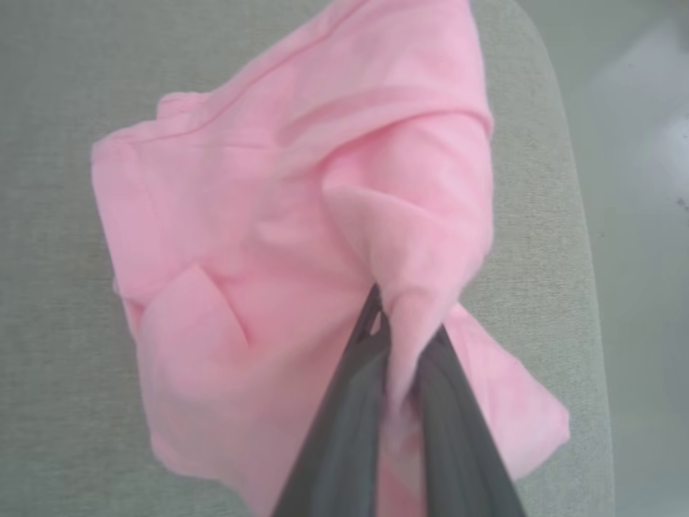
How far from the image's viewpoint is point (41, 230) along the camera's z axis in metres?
0.179

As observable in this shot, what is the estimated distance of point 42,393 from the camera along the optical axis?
167 millimetres

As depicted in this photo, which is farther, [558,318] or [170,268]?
[558,318]

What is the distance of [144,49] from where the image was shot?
208 mm

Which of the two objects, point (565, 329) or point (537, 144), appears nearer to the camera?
point (565, 329)

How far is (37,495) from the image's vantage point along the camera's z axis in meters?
0.160

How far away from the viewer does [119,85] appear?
200 mm

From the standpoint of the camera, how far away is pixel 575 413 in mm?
203

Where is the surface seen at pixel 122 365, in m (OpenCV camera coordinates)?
(-0.100, 0.049, 0.172)

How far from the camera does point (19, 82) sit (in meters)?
0.193

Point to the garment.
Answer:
(271, 216)

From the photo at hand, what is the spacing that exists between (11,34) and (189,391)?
0.220 m

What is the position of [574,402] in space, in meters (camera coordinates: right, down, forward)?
(0.143, 0.090, 0.205)

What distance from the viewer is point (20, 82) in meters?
0.194

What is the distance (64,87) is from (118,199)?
8.4 cm

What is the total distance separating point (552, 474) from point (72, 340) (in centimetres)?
26.4

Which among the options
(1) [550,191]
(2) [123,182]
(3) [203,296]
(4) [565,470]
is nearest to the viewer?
(3) [203,296]

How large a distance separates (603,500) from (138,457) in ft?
0.864
